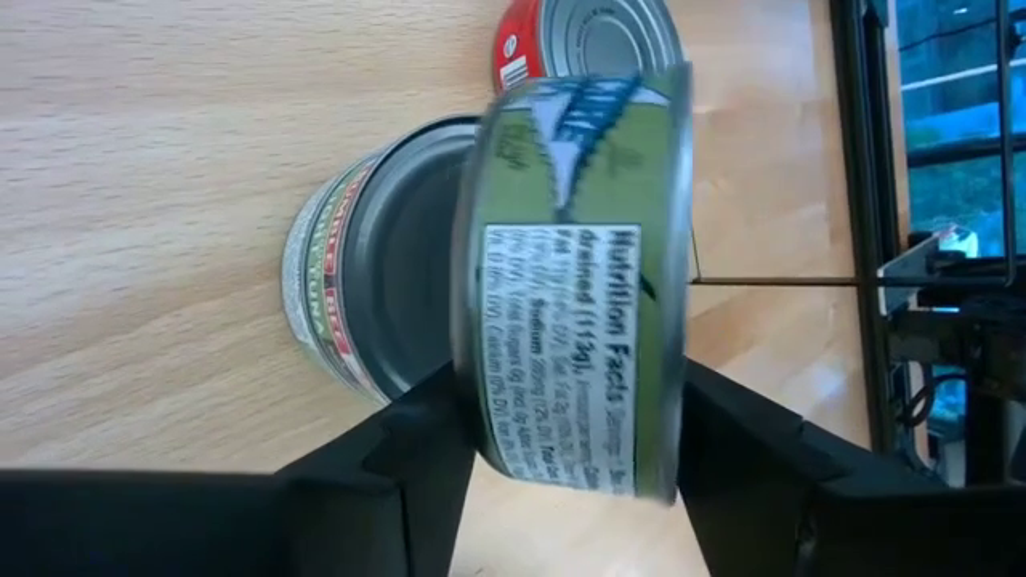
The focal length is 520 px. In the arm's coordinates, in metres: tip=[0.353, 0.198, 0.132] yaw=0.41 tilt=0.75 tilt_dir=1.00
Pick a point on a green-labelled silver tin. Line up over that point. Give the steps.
Green-labelled silver tin: at (581, 287)
Going straight down, the gripper lands at: (386, 356)
Error right in the image ≈ -0.022 m (measured in the arm's xy plane; from this camera angle, the point appears right of the landing spot)
Error up in the image ≈ 0.019 m
Image right, in the arm's axes = (cos(yaw), sin(yaw)) = (cos(0.41), sin(0.41)) = (0.917, 0.399)
Image up, in the arm's axes = (-sin(yaw), cos(yaw)) = (-0.399, 0.917)
Move = error right × image right + error up × image up = -0.022 × (0.917, 0.399) + 0.019 × (-0.399, 0.917) = (-0.028, 0.009) m
Goal = tip + move = (0.353, 0.198) + (-0.028, 0.009) = (0.325, 0.207) m
Distance to move = √((-0.028)² + 0.009²) = 0.029 m
Lined up to begin with (within 0.02 m)? 0.029 ≥ 0.02, so no
